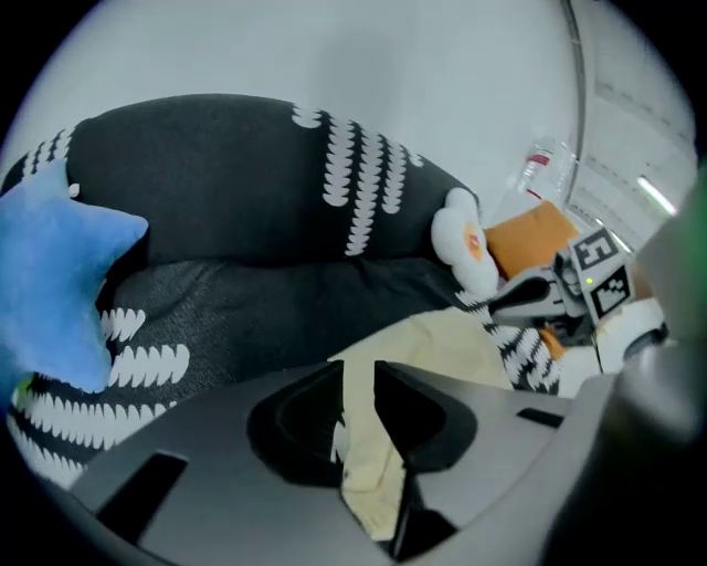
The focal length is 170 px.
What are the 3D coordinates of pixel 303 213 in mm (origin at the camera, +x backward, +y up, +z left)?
(-272, 122, 95)

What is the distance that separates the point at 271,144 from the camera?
19.4 cm

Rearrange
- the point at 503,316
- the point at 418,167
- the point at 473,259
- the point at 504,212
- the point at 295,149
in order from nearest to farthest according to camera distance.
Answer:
the point at 503,316 → the point at 295,149 → the point at 418,167 → the point at 473,259 → the point at 504,212

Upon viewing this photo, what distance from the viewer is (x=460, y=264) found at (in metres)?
0.417

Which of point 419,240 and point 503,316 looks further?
point 419,240

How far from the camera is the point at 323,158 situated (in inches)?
9.55

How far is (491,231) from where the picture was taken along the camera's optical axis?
53.6cm

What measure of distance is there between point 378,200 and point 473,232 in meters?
0.336

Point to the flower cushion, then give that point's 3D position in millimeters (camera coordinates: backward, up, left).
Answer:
[458,238], at (-413, 126, -282)

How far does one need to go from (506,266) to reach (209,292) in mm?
796

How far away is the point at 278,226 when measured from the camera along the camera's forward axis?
262 millimetres

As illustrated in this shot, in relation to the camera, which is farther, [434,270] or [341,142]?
[434,270]

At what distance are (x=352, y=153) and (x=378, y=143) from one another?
69 mm

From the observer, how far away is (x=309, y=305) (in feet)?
0.801

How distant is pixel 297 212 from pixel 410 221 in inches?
10.84

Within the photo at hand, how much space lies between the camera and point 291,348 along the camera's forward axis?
0.614 feet

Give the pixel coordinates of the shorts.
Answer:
[442, 342]

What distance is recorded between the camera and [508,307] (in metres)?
0.180

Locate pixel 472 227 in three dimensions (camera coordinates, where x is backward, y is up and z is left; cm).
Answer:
(-44.8, 17.7, -36.0)
